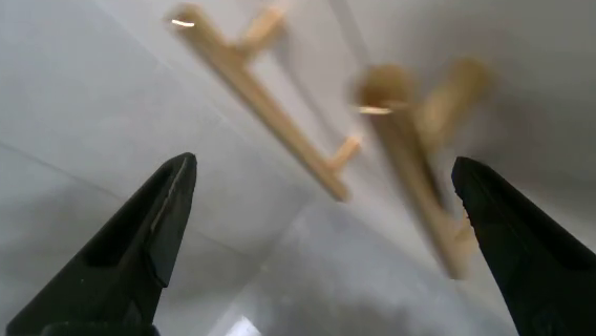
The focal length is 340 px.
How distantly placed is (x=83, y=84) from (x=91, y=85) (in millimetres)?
11

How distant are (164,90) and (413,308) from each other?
22.97 inches

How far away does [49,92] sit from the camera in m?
0.495

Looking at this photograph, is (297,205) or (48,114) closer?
(48,114)

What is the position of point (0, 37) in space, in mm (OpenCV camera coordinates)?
(-377, -166, 437)

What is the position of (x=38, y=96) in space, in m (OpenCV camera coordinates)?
(-0.369, -0.102, 0.488)

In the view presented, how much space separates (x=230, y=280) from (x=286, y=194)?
0.249m

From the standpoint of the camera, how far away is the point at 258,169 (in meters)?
0.739

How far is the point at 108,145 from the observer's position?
1.885ft

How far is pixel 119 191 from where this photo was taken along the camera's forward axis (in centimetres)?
61.7

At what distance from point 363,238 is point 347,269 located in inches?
2.81

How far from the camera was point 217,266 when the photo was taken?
76.8 cm

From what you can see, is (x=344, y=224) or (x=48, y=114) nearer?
(x=48, y=114)

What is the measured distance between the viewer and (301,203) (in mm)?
839

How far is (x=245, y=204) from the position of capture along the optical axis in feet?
2.451

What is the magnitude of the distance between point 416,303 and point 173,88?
0.575 m

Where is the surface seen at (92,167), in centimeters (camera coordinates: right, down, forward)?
(-34.5, -0.1, 57.7)

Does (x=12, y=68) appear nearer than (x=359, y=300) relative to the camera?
Yes

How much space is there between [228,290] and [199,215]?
0.767ft

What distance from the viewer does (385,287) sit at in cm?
65.5

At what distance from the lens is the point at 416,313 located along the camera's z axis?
609mm
